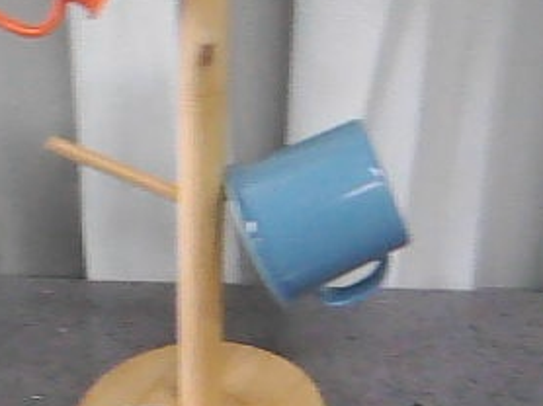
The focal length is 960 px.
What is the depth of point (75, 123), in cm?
63.8
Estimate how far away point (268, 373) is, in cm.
54.0
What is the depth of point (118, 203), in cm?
64.3
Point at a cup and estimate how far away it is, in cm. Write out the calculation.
Pixel: (313, 209)
Edges: (247, 251), (391, 197)
Apparent span = sqrt((391 - 247)^2 + (251 - 197)^2) = 154 px
True span ≈ 7.0 cm
Depth = focal length * true span / apparent span = 960 * 7.0 / 154 = 43.6 cm
